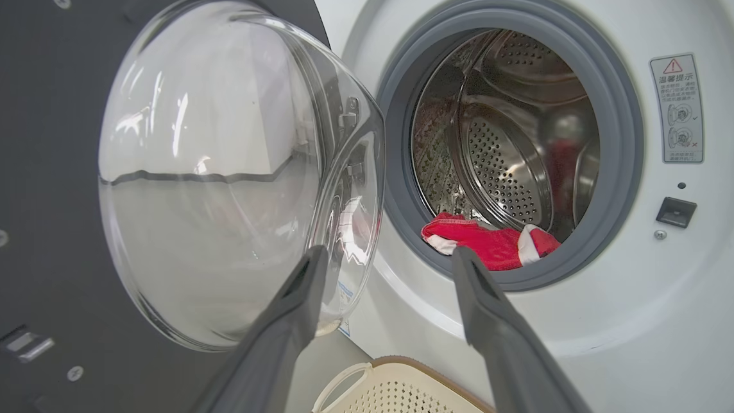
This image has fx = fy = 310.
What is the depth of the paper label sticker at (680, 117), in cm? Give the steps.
Physical size ≈ 7.9 cm
Edges: (672, 56), (686, 162)
Size in pixels = √((686 − 672)² + (162 − 56)²) = 107 px
Distance from the camera = focal length × physical size / size in pixels = 310 × 7.9 / 107 = 22.9 cm
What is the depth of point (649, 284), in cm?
26.3
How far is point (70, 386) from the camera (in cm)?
13.8
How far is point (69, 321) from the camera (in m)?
0.138
